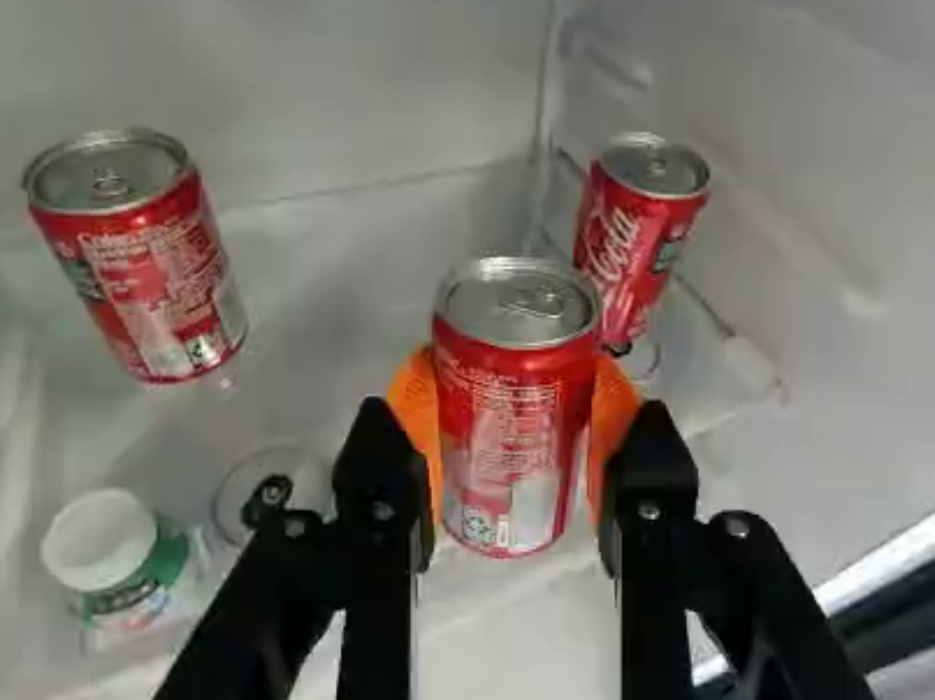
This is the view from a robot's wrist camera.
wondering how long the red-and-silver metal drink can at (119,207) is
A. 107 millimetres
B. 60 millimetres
A
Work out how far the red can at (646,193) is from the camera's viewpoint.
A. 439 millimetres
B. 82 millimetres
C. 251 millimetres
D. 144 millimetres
C
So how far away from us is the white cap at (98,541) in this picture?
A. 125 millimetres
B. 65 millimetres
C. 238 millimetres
C
